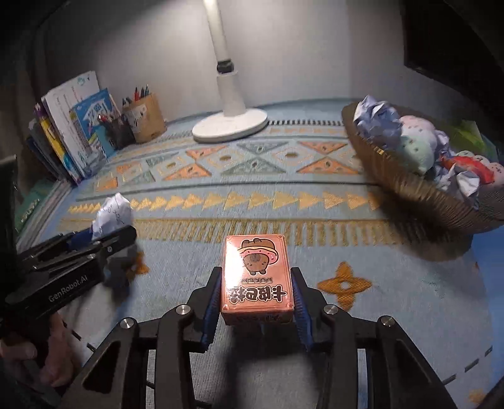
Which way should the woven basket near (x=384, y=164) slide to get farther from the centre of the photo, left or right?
Right

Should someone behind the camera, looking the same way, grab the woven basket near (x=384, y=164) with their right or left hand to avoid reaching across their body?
Right

